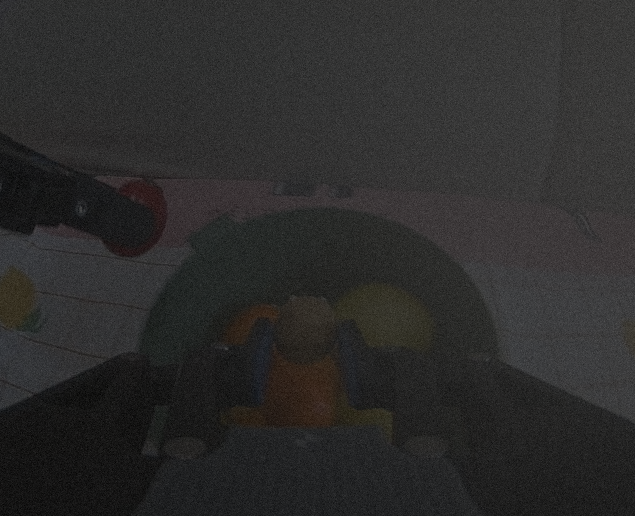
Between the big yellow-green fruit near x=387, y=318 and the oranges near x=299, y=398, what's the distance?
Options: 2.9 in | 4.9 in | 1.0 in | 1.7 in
2.9 in
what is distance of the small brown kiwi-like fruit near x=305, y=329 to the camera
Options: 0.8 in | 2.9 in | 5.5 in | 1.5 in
5.5 in
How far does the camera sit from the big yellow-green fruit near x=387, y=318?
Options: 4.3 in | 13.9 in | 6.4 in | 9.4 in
9.4 in
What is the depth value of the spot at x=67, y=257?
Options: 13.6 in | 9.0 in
13.6 in
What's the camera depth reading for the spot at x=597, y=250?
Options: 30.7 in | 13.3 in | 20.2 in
13.3 in
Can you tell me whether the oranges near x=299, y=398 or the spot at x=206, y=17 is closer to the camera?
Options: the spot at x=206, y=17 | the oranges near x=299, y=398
the oranges near x=299, y=398
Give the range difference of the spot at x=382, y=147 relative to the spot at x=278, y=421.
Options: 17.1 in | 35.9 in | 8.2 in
8.2 in
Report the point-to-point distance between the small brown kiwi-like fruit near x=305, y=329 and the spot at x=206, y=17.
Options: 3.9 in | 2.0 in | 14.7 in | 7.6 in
14.7 in
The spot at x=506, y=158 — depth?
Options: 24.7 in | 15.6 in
15.6 in
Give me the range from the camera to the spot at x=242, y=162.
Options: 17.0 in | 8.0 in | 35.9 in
17.0 in
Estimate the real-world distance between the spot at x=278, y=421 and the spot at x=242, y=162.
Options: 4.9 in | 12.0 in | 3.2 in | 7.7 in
12.0 in
